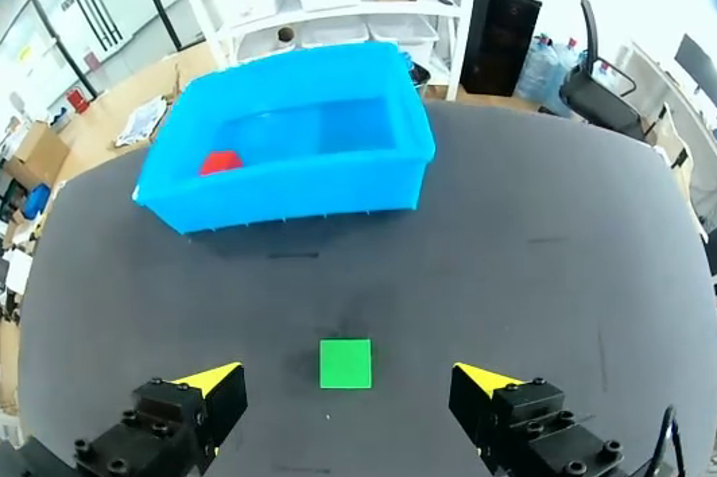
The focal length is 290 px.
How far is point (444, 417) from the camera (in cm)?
16.7
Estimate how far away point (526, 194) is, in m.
0.225
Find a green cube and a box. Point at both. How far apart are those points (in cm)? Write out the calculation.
Green cube: pixel (347, 363), depth: about 15.7 cm
Box: pixel (289, 178), depth: about 17.5 cm
Gap in the image plane: about 11.9 cm
Depth gap = 17.5 - 15.7 = 1.8 cm
Distance = sqrt(gap in the image plane^2 + depth gap^2) = sqrt(11.9^2 + 1.8^2) = 12.0 cm
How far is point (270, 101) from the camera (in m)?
0.266
